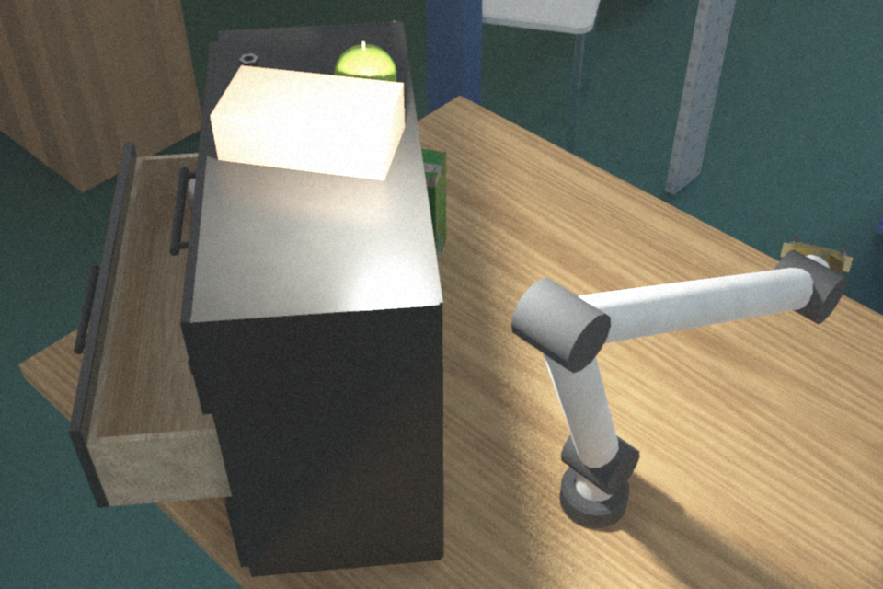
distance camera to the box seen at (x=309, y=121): 3.6 ft
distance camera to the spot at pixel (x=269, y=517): 3.9 ft
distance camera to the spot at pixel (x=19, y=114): 10.6 ft
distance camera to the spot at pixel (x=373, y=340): 3.3 ft
